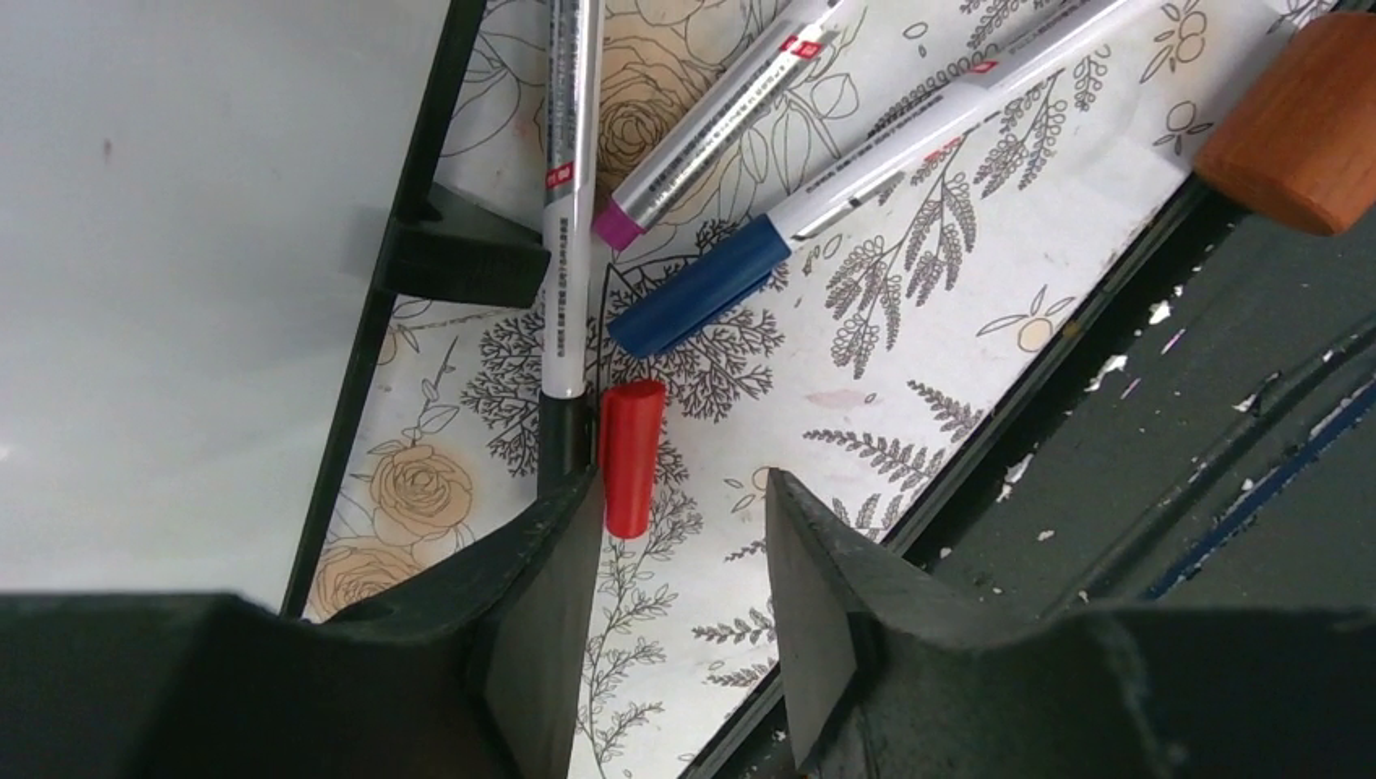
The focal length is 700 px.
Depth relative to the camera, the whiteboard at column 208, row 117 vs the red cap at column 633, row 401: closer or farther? closer
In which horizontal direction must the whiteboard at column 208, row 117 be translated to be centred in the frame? right
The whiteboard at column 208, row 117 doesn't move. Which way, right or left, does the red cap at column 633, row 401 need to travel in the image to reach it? left
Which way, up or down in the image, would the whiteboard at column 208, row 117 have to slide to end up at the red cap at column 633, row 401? down
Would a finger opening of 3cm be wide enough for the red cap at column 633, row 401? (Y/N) Y
